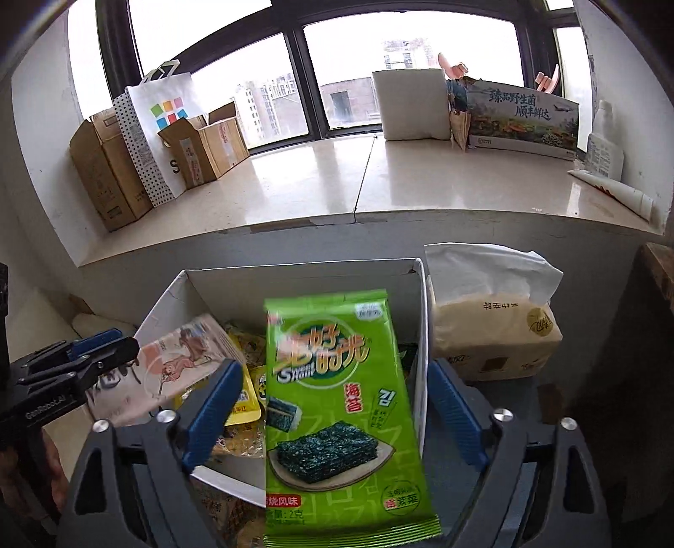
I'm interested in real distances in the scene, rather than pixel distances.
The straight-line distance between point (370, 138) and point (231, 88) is 536 mm.
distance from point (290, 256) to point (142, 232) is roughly 426 mm
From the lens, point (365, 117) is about 670 mm away.
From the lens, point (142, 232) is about 482 mm away.
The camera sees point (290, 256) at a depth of 345 mm.
